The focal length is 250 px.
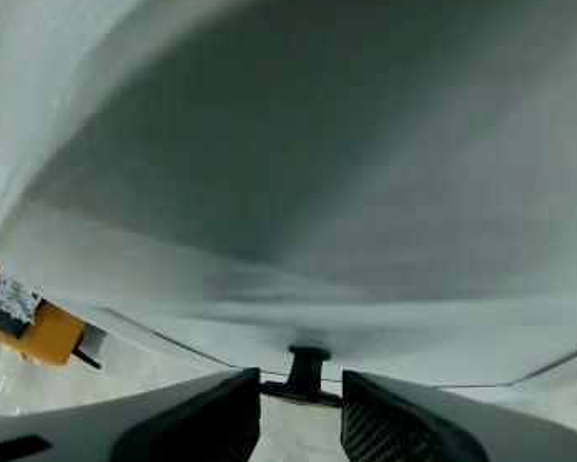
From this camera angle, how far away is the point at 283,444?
0.47 meters

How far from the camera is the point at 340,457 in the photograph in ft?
1.37

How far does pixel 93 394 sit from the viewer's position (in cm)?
80.0

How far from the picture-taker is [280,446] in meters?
0.47
